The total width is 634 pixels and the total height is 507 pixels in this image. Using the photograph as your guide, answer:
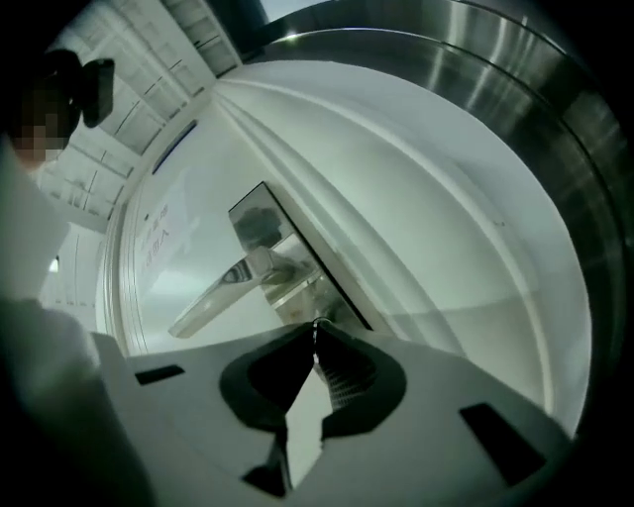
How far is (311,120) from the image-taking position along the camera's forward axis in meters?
0.14

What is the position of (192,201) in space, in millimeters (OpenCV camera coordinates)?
(-251, -100, 241)

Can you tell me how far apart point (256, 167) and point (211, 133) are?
0.31 metres

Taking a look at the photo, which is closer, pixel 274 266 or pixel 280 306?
pixel 274 266

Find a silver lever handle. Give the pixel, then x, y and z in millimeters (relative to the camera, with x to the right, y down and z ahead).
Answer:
(212,296), at (-79, 34, 97)

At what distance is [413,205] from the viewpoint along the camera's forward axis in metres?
0.10

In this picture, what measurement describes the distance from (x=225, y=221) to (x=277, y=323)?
163 millimetres

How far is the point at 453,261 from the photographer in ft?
0.27

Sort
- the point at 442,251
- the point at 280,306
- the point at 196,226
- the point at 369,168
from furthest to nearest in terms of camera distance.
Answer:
the point at 196,226, the point at 280,306, the point at 369,168, the point at 442,251

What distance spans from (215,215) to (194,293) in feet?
0.42

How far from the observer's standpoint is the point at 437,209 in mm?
88

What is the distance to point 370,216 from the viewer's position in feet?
0.36

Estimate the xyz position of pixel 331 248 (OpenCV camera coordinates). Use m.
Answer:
(0.013, -0.003, 0.144)

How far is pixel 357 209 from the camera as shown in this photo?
4.57 inches

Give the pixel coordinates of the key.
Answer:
(314, 323)

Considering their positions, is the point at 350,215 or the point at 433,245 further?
the point at 350,215

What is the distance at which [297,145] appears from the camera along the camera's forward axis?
0.15 m

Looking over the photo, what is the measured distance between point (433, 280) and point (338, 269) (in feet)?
0.26

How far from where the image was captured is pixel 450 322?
3.17 inches
